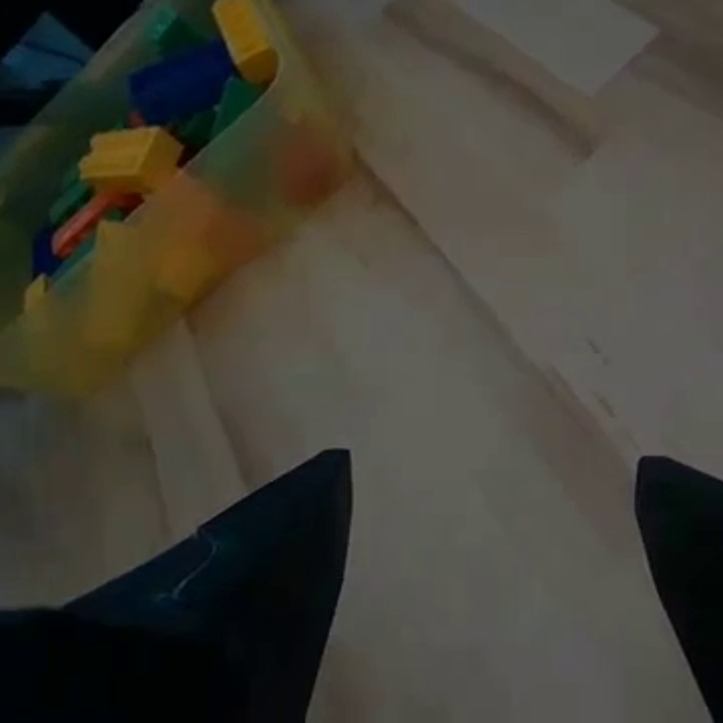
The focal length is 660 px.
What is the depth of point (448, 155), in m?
0.318
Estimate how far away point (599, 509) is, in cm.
21.6
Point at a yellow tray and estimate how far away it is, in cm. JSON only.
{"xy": [248, 187], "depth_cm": 32.7}
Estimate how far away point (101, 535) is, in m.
0.340
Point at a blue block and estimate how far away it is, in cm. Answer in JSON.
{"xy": [177, 87], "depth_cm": 36.8}
